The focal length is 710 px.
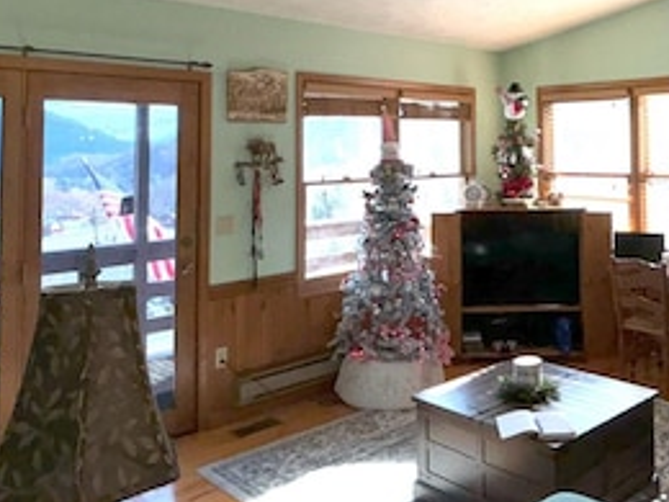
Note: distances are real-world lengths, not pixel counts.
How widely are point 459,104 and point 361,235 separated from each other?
157 cm

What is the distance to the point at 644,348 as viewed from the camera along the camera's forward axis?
194 inches

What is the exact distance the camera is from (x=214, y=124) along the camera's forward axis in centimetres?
449

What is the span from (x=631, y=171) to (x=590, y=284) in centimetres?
93

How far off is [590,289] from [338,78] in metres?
2.43

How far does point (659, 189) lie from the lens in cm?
508

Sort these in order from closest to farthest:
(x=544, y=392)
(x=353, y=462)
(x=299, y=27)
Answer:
(x=544, y=392)
(x=353, y=462)
(x=299, y=27)

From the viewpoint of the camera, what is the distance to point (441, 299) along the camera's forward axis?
17.4 feet

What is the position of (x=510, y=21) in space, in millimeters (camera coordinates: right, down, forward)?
(1356, -1756, 5122)

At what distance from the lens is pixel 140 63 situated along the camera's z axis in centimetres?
411

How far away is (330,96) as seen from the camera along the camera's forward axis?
4.96 metres

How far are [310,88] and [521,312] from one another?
7.54 ft

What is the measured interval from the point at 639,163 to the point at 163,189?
3.39 meters

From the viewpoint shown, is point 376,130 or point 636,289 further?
point 376,130

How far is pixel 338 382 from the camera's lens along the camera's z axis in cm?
494

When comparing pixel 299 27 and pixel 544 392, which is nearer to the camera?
pixel 544 392

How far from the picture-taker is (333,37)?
16.1 feet

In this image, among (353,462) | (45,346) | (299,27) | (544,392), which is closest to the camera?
(45,346)

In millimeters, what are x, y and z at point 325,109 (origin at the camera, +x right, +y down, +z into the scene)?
(-41, -1003, 4964)

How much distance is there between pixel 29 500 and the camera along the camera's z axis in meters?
1.03

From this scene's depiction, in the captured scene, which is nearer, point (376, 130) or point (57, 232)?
point (57, 232)

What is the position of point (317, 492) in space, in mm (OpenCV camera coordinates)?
(-31, 1100, 3706)

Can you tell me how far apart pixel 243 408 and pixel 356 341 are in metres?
0.78
